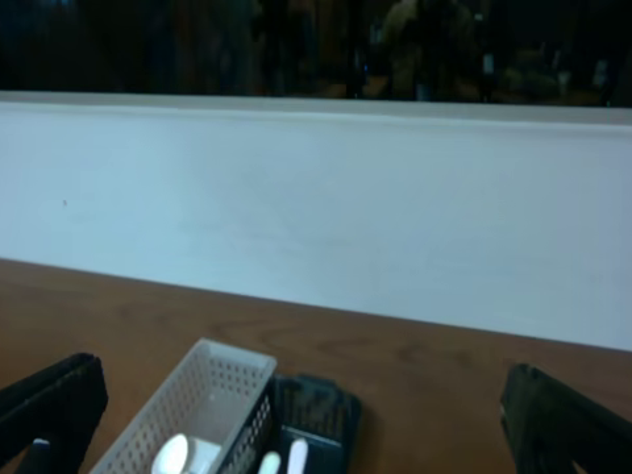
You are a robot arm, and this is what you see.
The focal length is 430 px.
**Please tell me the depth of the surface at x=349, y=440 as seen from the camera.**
Looking through the camera, the surface at x=349, y=440 is about 19.5 inches away.

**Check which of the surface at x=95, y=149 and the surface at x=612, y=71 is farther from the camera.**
Between the surface at x=95, y=149 and the surface at x=612, y=71, the greater distance from the camera belongs to the surface at x=95, y=149.

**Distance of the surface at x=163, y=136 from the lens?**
The scene depth at the surface at x=163, y=136 is 27.9 inches.

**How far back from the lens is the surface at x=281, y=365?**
The surface at x=281, y=365 is at a depth of 27.0 inches.

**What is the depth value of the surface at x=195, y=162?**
The scene depth at the surface at x=195, y=162 is 28.4 inches.

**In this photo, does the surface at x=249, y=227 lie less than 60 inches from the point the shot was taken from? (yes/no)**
Yes

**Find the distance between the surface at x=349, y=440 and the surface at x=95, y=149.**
Measured in 3D, the distance from the surface at x=349, y=440 to the surface at x=95, y=149 is 25.3 inches.

